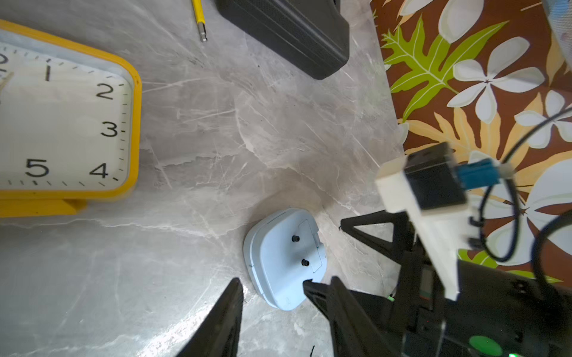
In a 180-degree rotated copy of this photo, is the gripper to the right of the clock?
no
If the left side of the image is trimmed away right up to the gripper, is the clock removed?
yes
